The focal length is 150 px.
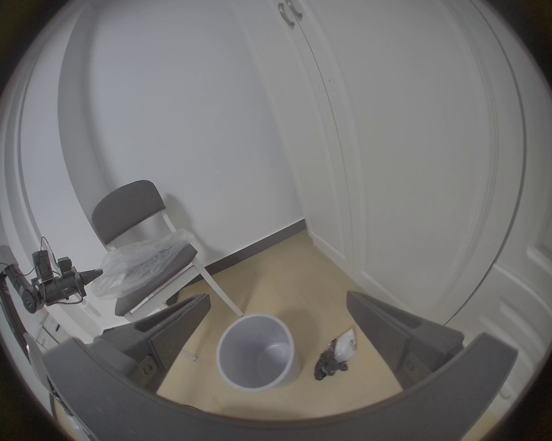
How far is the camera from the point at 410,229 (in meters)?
0.265

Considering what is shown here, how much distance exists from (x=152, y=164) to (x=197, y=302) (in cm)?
96.7

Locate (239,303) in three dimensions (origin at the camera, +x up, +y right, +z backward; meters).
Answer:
(-0.458, -0.199, -0.750)

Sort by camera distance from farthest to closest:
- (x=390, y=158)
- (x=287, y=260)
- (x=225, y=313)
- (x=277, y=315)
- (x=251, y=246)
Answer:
1. (x=251, y=246)
2. (x=287, y=260)
3. (x=225, y=313)
4. (x=277, y=315)
5. (x=390, y=158)

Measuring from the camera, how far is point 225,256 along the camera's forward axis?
1027mm

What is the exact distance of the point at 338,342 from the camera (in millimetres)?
390

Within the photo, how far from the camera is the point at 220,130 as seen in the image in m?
0.743

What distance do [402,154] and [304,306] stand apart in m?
0.679

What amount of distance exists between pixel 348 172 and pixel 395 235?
0.705ft

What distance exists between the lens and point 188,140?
699 mm

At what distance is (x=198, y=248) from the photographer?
3.071ft

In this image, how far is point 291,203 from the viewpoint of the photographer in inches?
41.66

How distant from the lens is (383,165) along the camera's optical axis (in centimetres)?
27.2

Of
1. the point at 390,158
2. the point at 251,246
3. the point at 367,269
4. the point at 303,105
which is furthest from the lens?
the point at 251,246

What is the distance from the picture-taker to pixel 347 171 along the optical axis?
389 mm

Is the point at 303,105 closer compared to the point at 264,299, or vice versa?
the point at 303,105

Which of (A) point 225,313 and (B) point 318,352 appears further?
(A) point 225,313

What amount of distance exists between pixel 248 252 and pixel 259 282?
0.279 metres

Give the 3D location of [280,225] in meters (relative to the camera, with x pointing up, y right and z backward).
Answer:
(-0.030, 0.035, -1.088)

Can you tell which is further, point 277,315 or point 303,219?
point 303,219

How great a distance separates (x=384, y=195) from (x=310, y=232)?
618 mm

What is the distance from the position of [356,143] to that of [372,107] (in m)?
0.100

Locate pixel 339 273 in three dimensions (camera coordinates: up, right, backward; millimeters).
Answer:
(-276, 337, -716)
